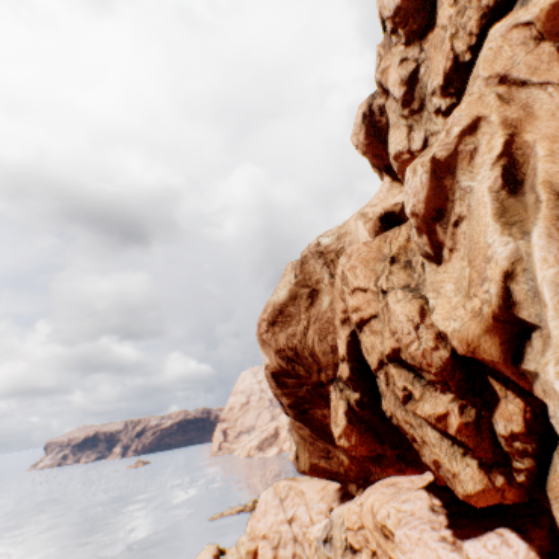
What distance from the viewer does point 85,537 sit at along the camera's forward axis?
8771 centimetres

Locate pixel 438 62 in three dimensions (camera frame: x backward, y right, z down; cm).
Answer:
(-1482, 524, -712)

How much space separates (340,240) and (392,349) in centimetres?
1359

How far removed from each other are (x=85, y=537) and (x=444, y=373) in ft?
303

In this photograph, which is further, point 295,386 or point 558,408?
point 295,386

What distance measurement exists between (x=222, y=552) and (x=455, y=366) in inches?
1656

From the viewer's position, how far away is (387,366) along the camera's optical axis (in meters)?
14.3

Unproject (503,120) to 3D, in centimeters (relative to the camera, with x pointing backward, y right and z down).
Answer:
(-1023, 515, -366)

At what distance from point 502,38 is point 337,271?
342 inches

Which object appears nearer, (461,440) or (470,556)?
(461,440)

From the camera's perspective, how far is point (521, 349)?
30.6ft

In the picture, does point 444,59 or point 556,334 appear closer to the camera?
point 556,334

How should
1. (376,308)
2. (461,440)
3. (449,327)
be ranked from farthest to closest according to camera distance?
(376,308) → (461,440) → (449,327)

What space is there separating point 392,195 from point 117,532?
273ft

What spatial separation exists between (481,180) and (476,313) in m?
2.94

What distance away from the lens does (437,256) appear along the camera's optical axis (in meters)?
11.6

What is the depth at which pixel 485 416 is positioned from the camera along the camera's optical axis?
11.6 meters

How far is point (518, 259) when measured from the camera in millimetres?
8686

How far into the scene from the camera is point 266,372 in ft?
103

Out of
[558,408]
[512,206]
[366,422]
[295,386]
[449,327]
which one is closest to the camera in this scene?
[558,408]

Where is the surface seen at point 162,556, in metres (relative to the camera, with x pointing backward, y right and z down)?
(-67.60, -14.29, 35.31)

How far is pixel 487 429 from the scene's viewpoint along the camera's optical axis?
38.2 feet

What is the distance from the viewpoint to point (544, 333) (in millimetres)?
7063
